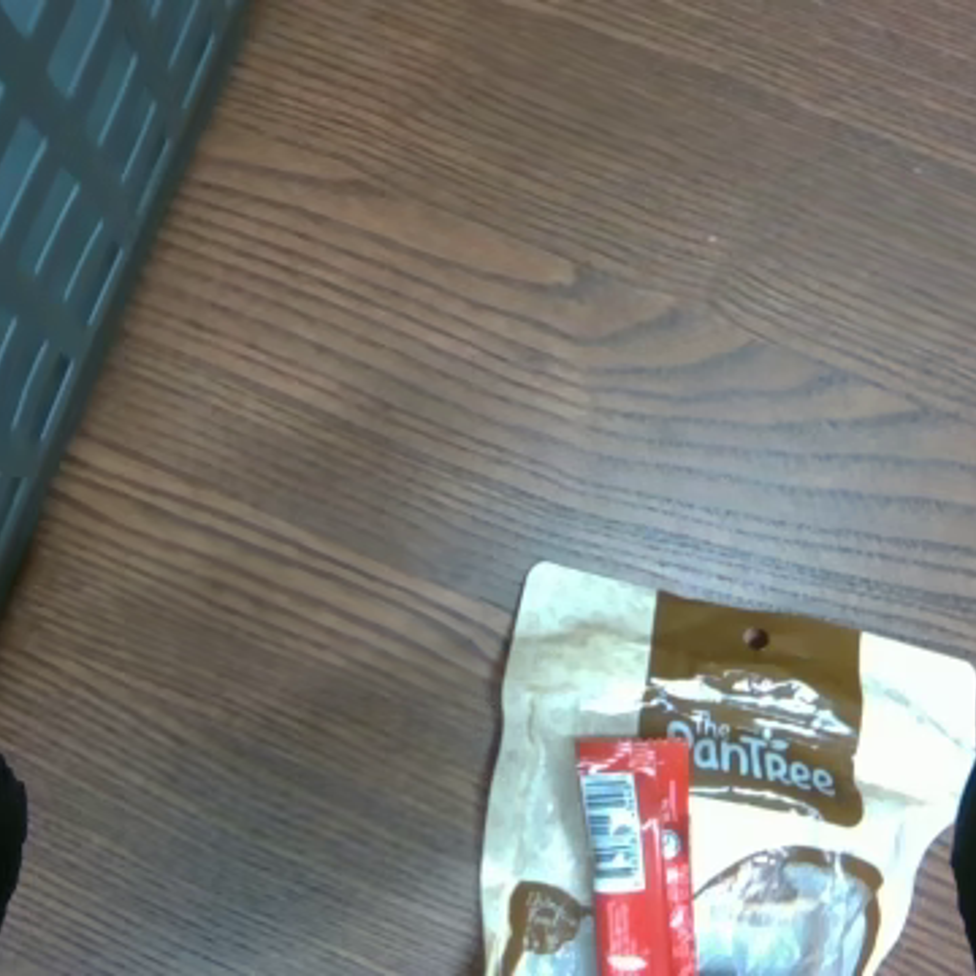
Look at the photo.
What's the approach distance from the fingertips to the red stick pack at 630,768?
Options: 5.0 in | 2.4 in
5.0 in

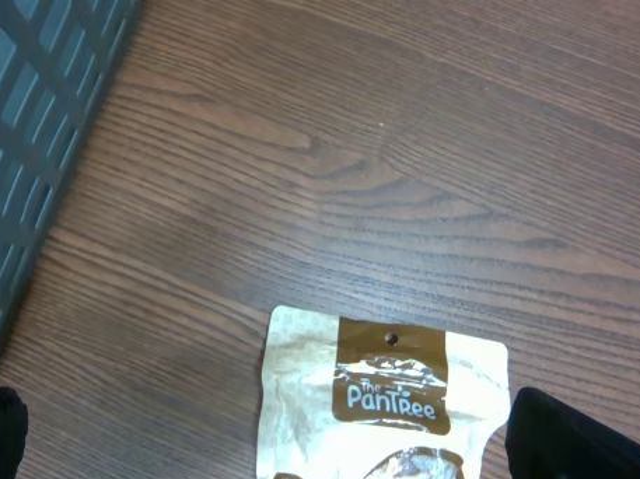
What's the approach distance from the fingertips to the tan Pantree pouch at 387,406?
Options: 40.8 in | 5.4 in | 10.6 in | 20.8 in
5.4 in

